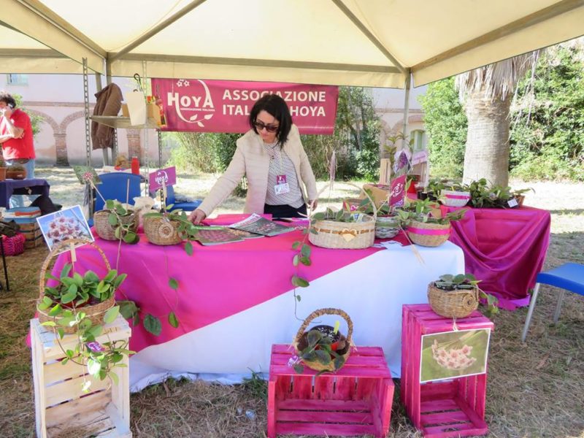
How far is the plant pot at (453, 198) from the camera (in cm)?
304.5
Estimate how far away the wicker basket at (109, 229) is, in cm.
190.9
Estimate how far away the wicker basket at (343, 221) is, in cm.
185.8
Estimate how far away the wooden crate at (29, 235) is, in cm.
444.5
